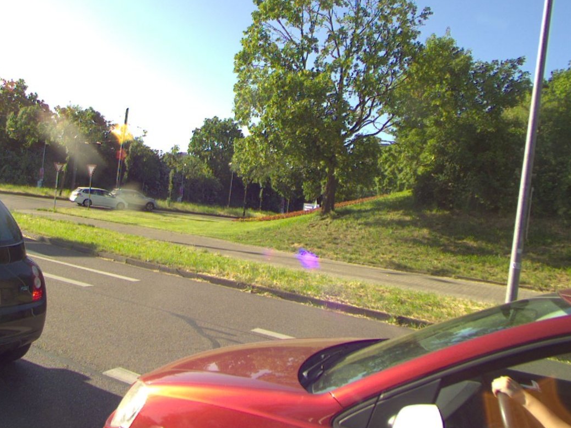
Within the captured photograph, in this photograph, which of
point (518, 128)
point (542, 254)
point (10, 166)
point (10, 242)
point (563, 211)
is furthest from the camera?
point (10, 166)

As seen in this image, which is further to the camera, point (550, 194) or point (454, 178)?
point (454, 178)

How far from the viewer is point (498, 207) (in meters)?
21.6

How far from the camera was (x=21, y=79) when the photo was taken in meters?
72.1

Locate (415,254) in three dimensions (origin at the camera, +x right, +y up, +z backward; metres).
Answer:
(4.13, -1.26, -18.85)

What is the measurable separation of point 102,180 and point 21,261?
76222 millimetres

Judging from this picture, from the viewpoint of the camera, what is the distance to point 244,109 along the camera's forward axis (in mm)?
24698

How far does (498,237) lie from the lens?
19593 millimetres

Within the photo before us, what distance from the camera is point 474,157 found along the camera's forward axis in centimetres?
2110

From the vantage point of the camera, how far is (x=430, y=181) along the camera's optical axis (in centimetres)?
2370

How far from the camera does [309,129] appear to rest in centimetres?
2147

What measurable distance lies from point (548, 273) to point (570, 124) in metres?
6.87

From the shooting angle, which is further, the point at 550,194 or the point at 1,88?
the point at 1,88

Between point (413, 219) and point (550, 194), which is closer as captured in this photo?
point (550, 194)

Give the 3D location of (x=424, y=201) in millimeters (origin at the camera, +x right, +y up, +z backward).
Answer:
(5556, 484, -23696)

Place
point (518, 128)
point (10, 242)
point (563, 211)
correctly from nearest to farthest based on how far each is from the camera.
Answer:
point (10, 242)
point (563, 211)
point (518, 128)

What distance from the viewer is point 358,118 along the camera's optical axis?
979 inches

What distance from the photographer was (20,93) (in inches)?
2775

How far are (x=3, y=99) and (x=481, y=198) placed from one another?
68035mm

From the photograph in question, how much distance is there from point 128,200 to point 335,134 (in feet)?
94.6

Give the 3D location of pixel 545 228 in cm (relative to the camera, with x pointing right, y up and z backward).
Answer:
(846, -46, -1980)

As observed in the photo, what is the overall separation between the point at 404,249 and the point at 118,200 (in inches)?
1084

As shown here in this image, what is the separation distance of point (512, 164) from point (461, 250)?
470 cm
